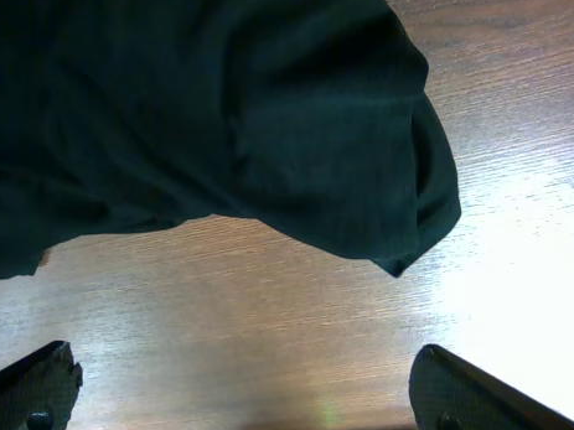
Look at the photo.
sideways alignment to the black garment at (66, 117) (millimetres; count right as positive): -127
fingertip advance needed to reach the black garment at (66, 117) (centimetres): 21.4
